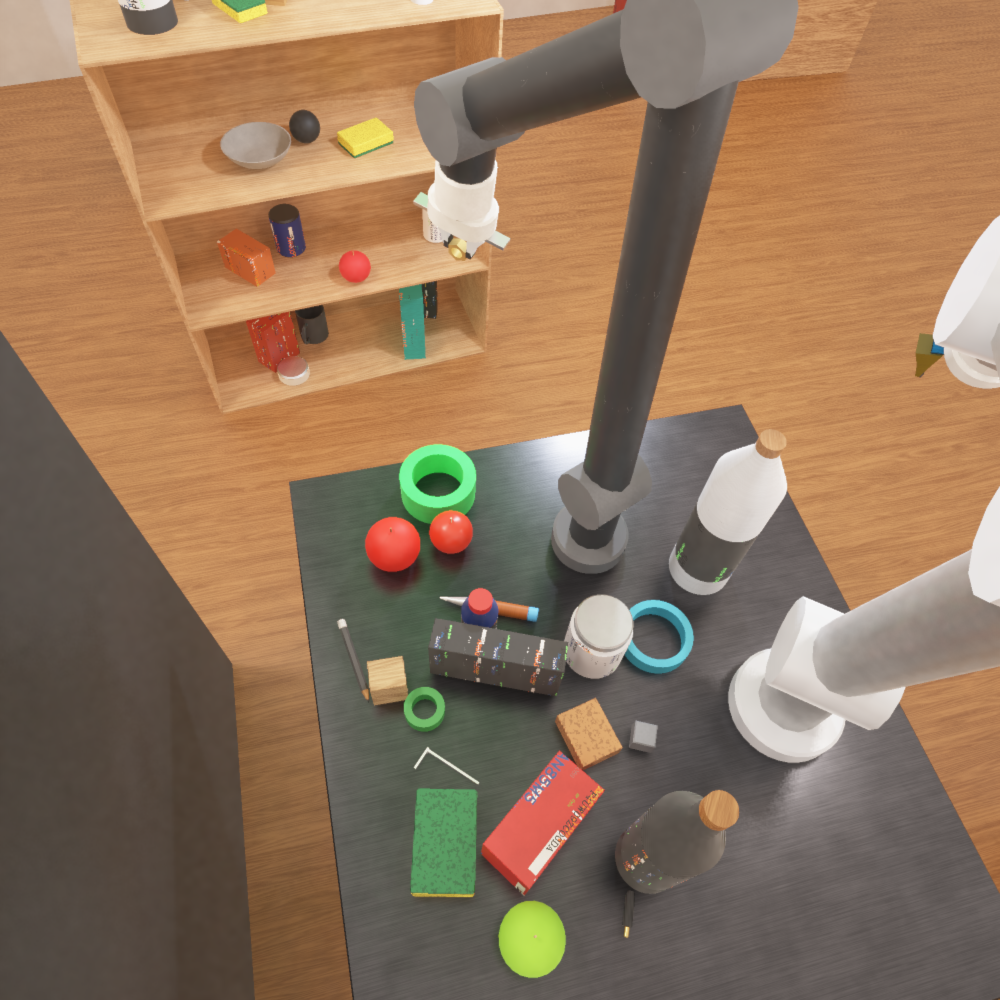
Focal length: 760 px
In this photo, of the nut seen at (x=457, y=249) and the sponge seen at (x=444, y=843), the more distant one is the nut.
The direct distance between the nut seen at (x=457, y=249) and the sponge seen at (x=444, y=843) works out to 74.2 cm.
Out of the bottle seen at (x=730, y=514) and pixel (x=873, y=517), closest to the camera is the bottle seen at (x=730, y=514).
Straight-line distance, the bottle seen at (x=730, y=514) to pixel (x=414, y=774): 50.1 cm.
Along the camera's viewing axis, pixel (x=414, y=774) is 94.3 cm out.
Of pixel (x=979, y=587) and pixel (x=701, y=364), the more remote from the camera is pixel (x=701, y=364).
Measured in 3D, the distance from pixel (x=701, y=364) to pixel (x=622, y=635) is 148.5 cm.
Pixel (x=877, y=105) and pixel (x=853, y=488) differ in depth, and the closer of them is pixel (x=853, y=488).
